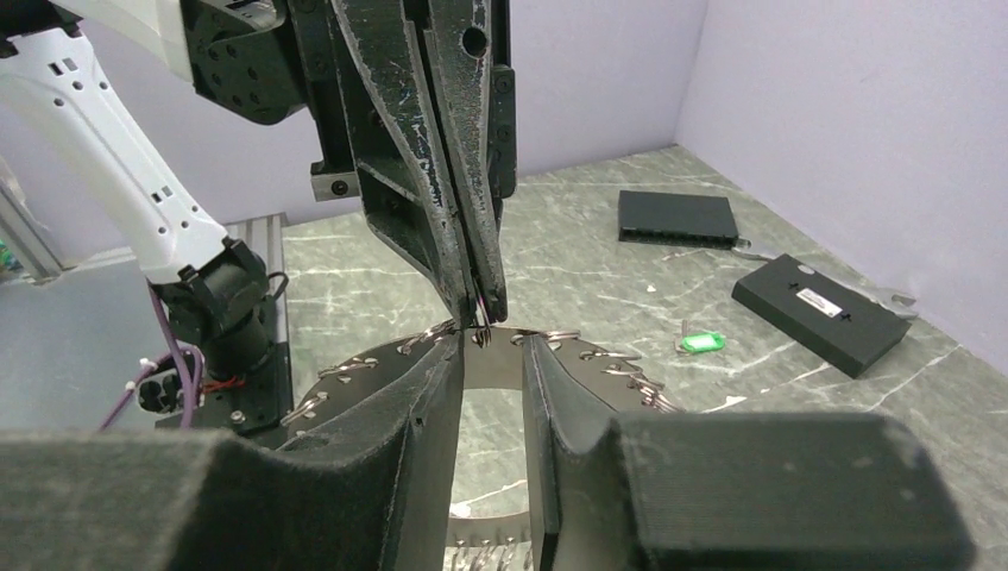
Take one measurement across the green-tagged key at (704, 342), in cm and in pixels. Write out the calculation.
Actual span ≈ 5.3 cm
Edge pixels: (681, 346), (725, 339)
Apparent span = √((725 − 681)² + (346 − 339)²) = 45 px
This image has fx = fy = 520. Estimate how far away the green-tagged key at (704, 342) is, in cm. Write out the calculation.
Depth = focal length × actual span / apparent span = 520 × 5.3 / 45 = 61.2 cm
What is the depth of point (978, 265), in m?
0.547
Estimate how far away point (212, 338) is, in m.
0.488
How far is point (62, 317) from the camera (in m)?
0.625
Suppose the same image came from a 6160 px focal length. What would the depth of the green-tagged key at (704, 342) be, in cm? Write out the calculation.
Depth = focal length × actual span / apparent span = 6160 × 5.3 / 45 = 725.5 cm
